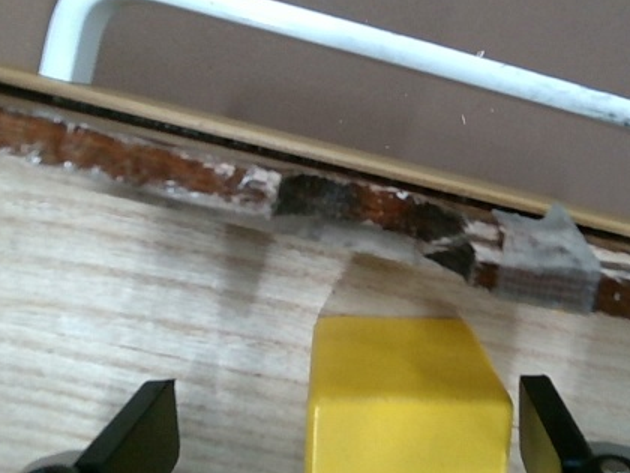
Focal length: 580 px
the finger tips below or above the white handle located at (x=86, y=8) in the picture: Below.
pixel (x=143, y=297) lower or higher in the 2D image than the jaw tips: Higher.
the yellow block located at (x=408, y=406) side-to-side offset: 1.5 centimetres to the right.
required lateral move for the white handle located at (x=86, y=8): Left.
